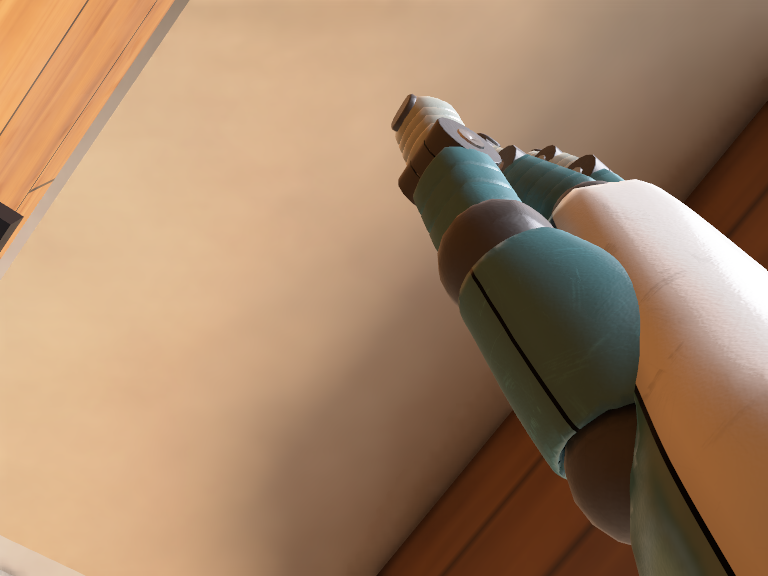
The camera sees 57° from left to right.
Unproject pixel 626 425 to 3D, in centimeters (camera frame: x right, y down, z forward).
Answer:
(3.2, 1.8, 9.3)

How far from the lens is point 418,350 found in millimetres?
692

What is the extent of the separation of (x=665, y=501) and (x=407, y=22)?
58.1cm

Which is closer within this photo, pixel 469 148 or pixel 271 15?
pixel 469 148

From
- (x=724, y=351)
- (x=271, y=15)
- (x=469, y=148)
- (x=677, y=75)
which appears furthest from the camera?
(x=677, y=75)

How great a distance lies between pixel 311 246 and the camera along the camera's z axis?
2.117 ft

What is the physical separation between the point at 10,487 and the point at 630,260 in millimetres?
704

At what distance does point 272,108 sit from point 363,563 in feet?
1.562

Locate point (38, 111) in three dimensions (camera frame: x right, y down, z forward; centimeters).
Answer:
(-14.4, -7.4, 29.5)

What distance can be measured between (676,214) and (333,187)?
1.733 ft

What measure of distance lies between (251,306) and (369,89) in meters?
0.222

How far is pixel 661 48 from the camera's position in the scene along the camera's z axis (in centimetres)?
64.5

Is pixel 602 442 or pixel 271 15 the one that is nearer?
pixel 602 442

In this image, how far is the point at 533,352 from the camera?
104 mm

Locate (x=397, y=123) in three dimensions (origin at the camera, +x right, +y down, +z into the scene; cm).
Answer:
(0.3, -4.0, 17.2)

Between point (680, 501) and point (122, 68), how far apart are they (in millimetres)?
402

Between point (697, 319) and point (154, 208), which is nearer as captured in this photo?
point (697, 319)

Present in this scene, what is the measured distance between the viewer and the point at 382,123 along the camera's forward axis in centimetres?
62.4

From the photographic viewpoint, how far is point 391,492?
0.733m

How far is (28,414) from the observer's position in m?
0.647

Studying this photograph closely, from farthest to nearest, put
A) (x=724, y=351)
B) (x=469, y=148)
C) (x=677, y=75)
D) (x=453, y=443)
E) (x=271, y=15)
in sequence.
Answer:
(x=453, y=443), (x=677, y=75), (x=271, y=15), (x=469, y=148), (x=724, y=351)

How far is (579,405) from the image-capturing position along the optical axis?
0.097m

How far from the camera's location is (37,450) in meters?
0.658
